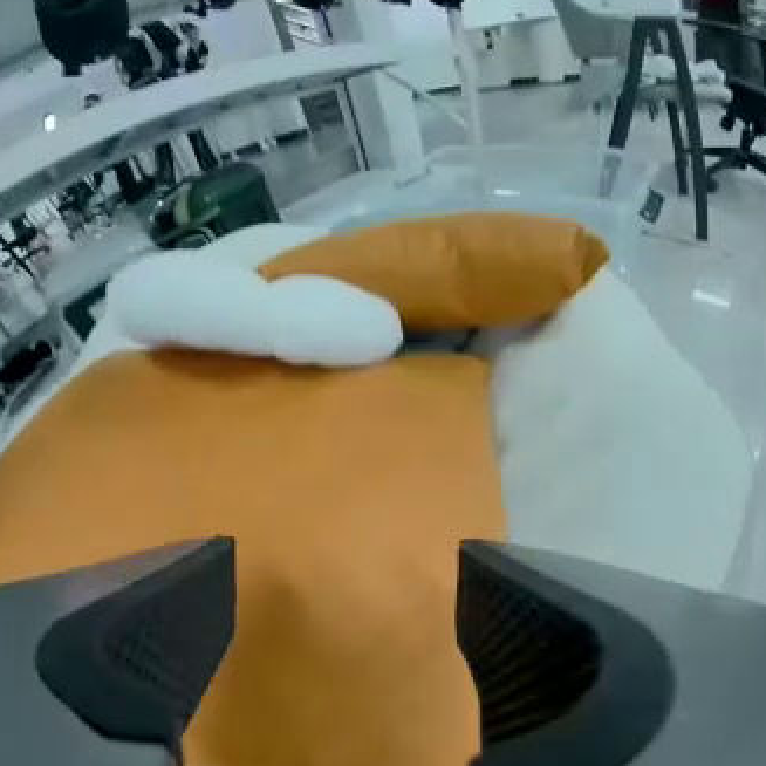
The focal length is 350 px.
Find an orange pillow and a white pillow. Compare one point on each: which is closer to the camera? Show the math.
Orange pillow: pixel (462, 268), depth ≈ 30.7 cm
White pillow: pixel (176, 298), depth ≈ 27.2 cm
Depths: 27.2 < 30.7
Answer: white pillow
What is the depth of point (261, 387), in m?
0.315
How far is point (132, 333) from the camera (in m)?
0.299
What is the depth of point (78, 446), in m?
0.274
